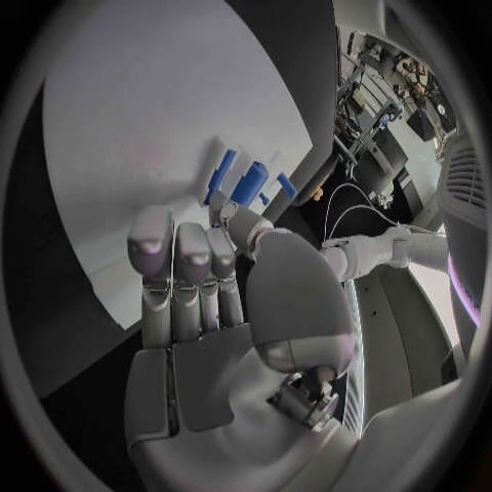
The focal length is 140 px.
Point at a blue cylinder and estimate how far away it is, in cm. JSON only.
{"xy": [248, 183], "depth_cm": 13.9}
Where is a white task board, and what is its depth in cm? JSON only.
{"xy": [144, 114], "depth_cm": 4.9}
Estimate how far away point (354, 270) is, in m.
0.327
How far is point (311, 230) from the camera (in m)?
2.878
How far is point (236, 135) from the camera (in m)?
0.110
